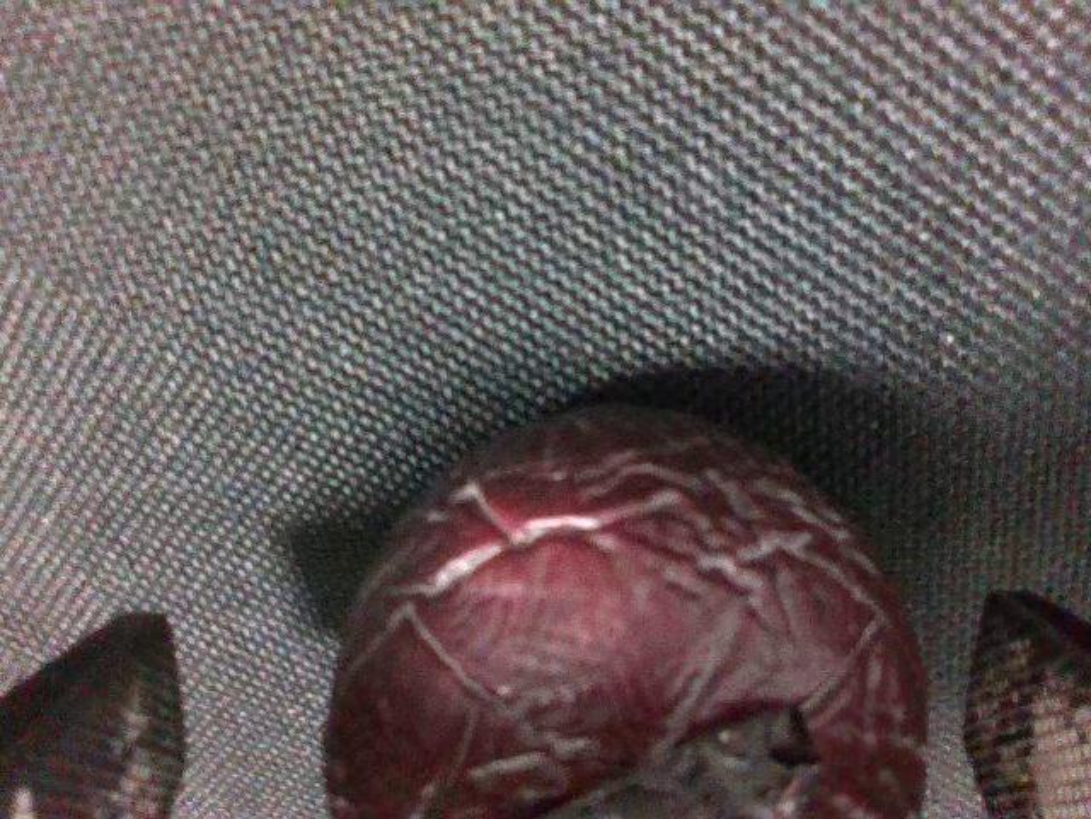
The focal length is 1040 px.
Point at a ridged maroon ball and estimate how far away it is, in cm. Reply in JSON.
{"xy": [619, 584], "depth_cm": 8.4}
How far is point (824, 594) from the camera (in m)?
0.088
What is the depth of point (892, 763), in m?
0.088
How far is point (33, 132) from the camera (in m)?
0.108
